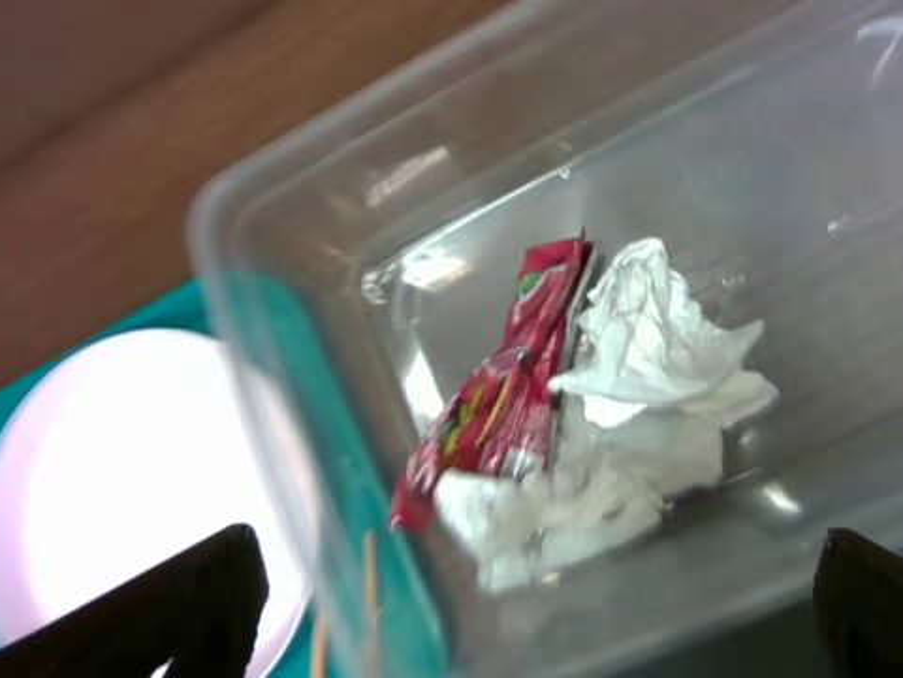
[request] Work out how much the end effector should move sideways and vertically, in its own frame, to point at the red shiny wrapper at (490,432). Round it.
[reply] left 2 centimetres, down 6 centimetres
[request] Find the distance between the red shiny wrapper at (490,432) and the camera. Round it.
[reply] about 23 centimetres
